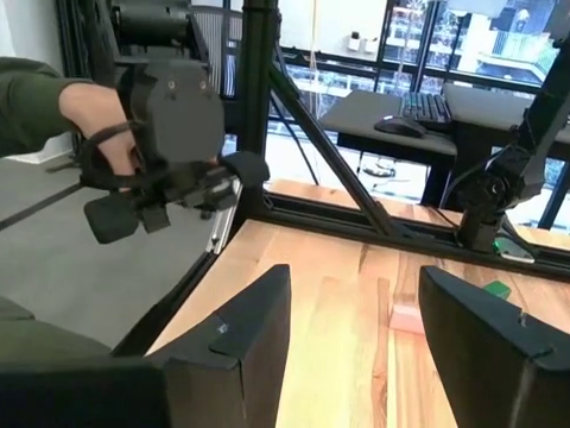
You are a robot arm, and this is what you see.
Input: Looking at this photo, what's the depth of the point at 19,180, in m? Leave out the unit.
Output: 2.54
Input: From the camera's viewpoint, is the point at 374,120 closer in than the point at 431,48? (yes/no)
Output: Yes.
Input: So how far is the point at 42,35 from the point at 330,55, in m? Leave out the unit.
Output: 1.82
Input: Assess if the point at 330,55 is at a larger distance from the camera than the point at 368,196. (yes/no)
Output: Yes.
Input: What's the distance between the point at 374,120 and the point at 431,48, in m? Leave out the unit.
Output: 2.16
Input: Now find how far the point at 191,313 is from the point at 19,180. In m, please. Leave out the unit.
Output: 2.61
